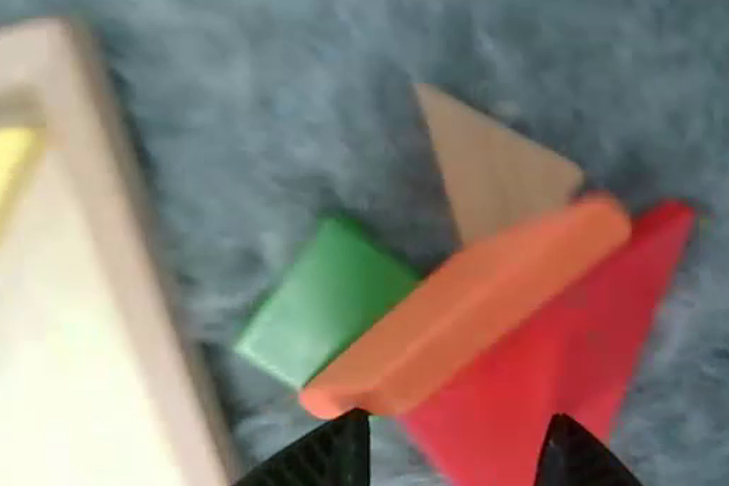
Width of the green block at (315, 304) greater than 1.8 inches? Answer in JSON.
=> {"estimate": false}
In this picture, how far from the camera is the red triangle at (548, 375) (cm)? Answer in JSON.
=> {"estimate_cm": 13.3}
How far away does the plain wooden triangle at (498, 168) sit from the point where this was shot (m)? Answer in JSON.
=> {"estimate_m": 0.120}
